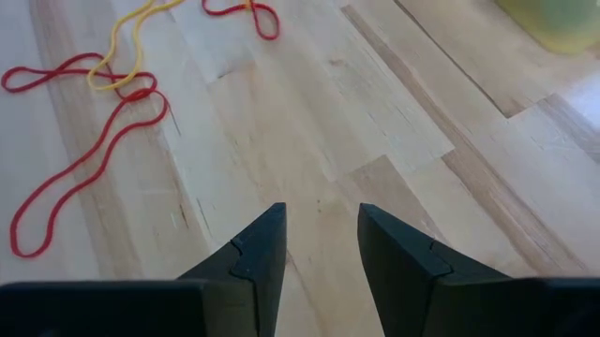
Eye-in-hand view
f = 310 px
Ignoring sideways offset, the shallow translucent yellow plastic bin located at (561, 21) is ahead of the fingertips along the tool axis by 16.7 cm.
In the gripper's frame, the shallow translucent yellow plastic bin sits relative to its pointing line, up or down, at 7.9 cm up.
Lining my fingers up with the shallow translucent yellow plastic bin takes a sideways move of 19.4 cm to the right.
